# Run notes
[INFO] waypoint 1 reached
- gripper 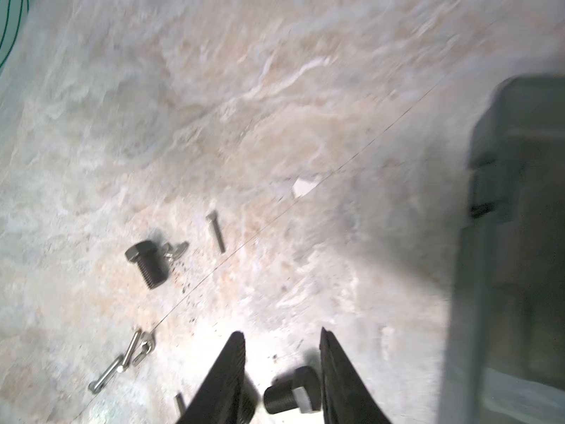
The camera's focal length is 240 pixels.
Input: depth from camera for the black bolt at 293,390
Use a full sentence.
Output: Measured from the camera, the black bolt at 293,390 is 6.6 inches away.
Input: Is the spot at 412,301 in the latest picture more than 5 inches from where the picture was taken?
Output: yes
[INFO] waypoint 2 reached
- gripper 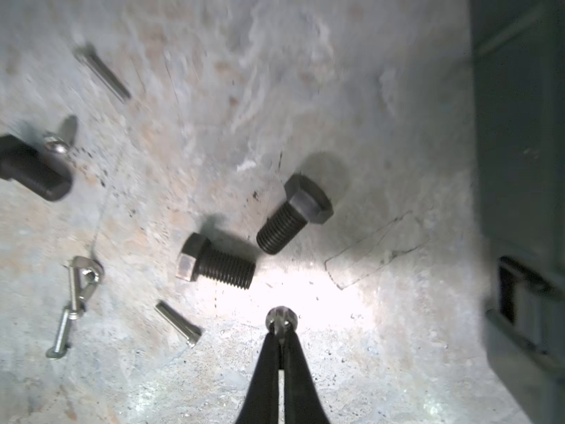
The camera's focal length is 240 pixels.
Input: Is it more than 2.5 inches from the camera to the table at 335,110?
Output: yes
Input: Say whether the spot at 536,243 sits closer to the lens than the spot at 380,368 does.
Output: yes
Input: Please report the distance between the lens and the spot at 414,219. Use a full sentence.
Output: The camera sees the spot at 414,219 at a depth of 5.1 inches.
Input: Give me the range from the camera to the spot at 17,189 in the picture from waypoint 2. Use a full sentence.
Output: The spot at 17,189 in the picture from waypoint 2 has a depth from the camera of 6.0 inches.
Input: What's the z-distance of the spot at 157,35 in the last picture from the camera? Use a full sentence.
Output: Relative to the camera, the spot at 157,35 in the last picture sits at a depth of 5.0 inches.
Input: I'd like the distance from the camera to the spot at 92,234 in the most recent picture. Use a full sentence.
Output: The distance from the camera to the spot at 92,234 in the most recent picture is 6.0 inches.
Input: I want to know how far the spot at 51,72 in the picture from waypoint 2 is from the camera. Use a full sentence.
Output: Seen from the camera, the spot at 51,72 in the picture from waypoint 2 lies at a depth of 5.4 inches.
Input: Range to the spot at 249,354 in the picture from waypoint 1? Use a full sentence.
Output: From where the picture was taken, the spot at 249,354 in the picture from waypoint 1 is about 7.6 inches away.
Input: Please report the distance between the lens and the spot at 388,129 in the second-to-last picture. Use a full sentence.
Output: Looking through the camera, the spot at 388,129 in the second-to-last picture is about 7.7 inches away.
